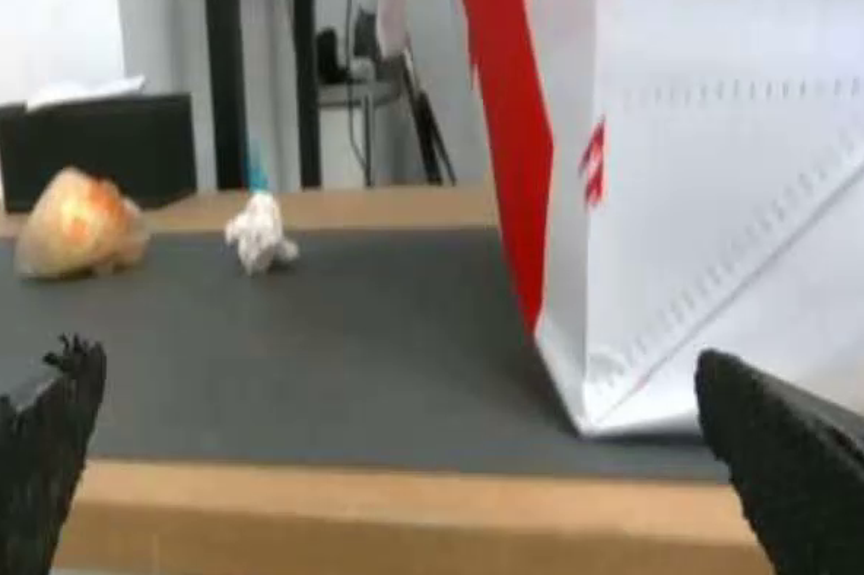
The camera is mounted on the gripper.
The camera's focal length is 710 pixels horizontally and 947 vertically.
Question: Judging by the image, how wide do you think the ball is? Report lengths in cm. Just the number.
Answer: 9.2

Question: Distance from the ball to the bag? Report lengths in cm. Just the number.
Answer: 45.0

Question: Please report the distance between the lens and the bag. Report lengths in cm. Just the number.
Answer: 23.7

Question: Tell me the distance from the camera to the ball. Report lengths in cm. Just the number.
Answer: 52.7

